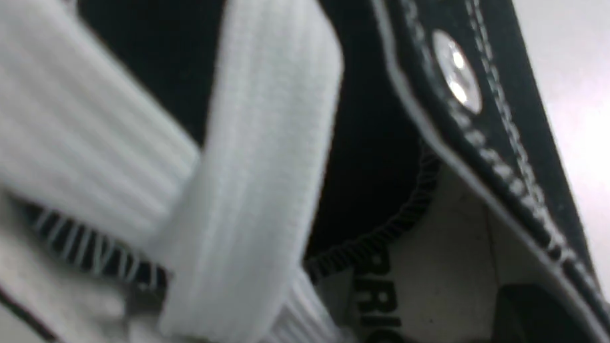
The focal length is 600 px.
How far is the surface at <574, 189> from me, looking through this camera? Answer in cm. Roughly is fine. 26 centimetres
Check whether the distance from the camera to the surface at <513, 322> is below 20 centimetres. Yep
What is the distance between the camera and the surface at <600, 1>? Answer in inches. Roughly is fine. 10 inches
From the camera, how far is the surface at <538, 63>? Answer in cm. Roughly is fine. 26 centimetres
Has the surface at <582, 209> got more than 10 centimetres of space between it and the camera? Yep
